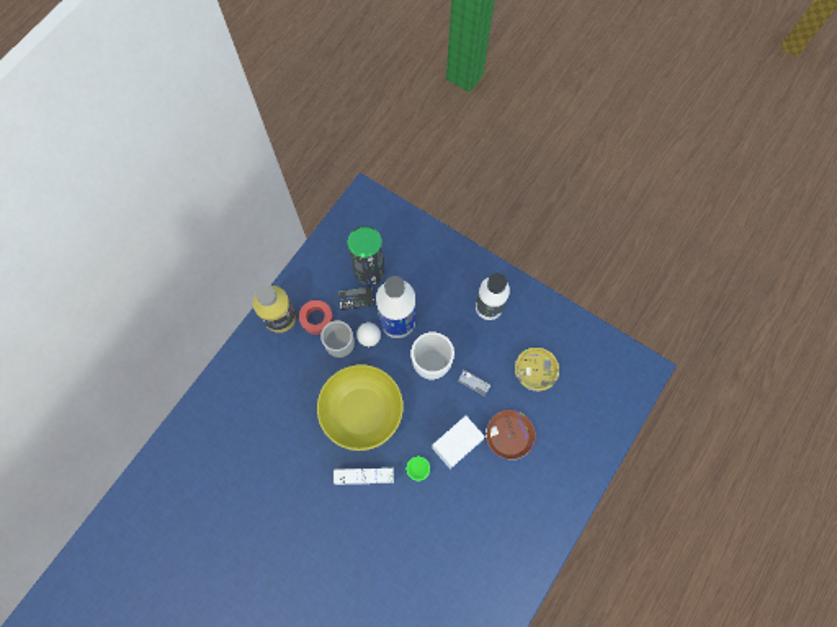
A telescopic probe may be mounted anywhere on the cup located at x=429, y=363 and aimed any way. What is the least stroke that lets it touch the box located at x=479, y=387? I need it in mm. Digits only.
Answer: 23
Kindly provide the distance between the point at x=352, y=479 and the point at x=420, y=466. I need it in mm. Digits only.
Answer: 112
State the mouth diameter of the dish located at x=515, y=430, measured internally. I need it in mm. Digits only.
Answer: 76
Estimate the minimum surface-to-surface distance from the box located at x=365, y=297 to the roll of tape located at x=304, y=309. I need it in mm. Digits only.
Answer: 16
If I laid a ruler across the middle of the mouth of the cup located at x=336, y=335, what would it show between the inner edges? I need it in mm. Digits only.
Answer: 46
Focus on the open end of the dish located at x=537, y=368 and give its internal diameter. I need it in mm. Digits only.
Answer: 66
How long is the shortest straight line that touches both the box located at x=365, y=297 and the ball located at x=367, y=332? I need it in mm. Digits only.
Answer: 37
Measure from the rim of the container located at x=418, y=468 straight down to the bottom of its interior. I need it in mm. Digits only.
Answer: 12
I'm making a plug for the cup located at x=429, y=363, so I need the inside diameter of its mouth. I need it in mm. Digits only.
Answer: 60
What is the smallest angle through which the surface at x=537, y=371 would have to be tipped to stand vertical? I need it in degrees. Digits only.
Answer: 90
